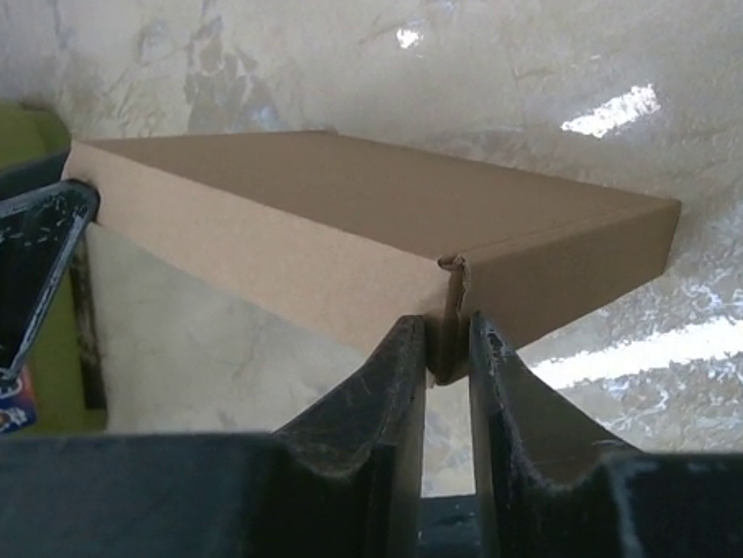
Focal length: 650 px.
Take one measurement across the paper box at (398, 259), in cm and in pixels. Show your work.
Physical span ≈ 18.9 cm
Opposite edges: (102, 201), (610, 301)
Span in the image = sqrt((610 - 102)^2 + (301 - 201)^2) = 518 px
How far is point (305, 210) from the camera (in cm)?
17.7
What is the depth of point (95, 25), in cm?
50.1
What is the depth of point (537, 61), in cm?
26.5
